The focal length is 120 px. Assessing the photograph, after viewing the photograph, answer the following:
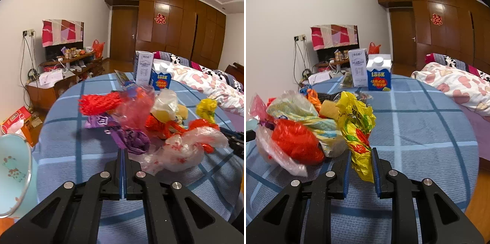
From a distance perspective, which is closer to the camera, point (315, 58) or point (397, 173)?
point (397, 173)

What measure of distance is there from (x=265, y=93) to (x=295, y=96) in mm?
1377

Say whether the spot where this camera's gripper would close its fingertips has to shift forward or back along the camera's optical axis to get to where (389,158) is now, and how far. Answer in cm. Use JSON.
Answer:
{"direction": "forward", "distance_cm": 3.5}

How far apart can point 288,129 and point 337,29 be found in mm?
1861

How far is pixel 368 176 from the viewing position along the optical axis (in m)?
0.117

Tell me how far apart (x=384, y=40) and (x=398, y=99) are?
11.852ft

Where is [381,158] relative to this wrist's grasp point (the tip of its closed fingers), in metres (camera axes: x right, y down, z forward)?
(0.029, 0.016, 0.037)

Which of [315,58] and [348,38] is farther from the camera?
[348,38]

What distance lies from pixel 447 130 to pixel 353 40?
208.2cm

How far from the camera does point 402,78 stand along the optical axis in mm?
411

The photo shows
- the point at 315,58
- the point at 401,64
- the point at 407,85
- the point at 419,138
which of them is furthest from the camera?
the point at 401,64

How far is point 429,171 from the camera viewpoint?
132mm

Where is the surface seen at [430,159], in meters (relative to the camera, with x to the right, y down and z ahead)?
(0.093, 0.055, 0.147)

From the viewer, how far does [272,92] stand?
1.024 m

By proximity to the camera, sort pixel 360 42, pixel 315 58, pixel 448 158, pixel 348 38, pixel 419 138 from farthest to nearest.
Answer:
pixel 360 42, pixel 348 38, pixel 315 58, pixel 419 138, pixel 448 158

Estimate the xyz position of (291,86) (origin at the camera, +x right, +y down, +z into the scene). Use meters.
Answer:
(-1.001, -0.477, 1.223)

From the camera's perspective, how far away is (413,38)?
8.907 feet

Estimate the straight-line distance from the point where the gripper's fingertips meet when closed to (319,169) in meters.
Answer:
0.077

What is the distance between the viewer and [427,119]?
219 millimetres

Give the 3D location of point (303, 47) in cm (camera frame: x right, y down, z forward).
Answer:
(-85.2, -101.6, 114.7)

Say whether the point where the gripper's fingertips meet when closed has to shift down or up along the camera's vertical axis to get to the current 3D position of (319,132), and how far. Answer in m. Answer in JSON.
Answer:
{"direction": "up", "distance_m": 0.022}

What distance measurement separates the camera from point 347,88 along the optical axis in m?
0.385

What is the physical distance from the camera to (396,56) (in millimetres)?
3481

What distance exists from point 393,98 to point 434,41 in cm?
317.8

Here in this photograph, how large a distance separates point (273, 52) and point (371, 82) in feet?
4.618

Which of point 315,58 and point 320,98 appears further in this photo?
point 315,58

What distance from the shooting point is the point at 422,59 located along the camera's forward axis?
2655 millimetres
